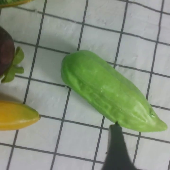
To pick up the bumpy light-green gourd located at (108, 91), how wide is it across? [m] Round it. 0.05
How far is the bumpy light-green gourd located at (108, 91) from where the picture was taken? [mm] 213
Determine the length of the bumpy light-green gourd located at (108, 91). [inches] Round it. 5
